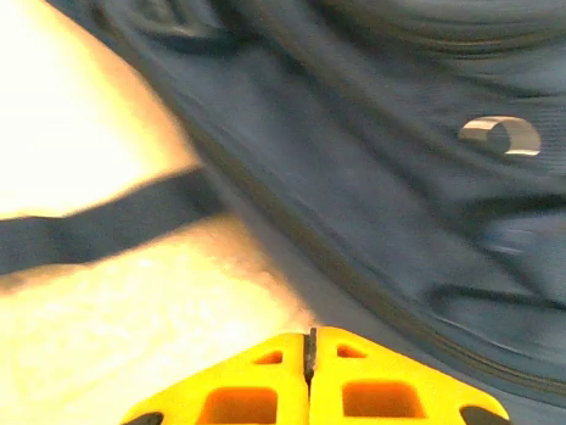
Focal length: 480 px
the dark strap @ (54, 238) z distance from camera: 19.6 cm
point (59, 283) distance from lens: 19.2 cm
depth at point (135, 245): 20.2 cm
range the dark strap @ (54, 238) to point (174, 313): 5.7 cm
